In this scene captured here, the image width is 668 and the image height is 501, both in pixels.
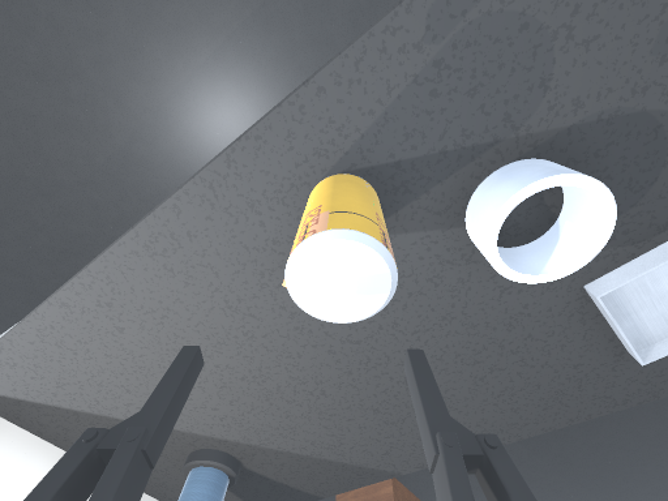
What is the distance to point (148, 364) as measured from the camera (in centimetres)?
39.6

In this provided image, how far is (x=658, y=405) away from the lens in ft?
5.711

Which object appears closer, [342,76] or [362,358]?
[342,76]

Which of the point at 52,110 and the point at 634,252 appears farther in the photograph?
the point at 52,110

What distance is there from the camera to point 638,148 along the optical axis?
0.246 metres

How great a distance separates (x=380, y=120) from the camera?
244mm

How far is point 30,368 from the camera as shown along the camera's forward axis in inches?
16.13

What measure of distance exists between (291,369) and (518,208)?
31.5 centimetres

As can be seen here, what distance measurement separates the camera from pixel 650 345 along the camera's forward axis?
0.342 m

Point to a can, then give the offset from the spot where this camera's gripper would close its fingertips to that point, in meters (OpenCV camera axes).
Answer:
(342,253), offset (0.019, -0.050, 0.016)

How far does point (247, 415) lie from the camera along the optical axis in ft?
1.446

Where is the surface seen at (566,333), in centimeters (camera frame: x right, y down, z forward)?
(26.3, 9.3, 34.2)

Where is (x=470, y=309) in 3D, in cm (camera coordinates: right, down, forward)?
(14.9, 6.5, 33.2)

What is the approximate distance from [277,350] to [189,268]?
0.470 feet

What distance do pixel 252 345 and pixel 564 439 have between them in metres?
2.461

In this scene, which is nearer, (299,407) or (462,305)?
(462,305)

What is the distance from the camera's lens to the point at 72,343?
0.383 meters

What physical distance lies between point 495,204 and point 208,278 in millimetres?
283
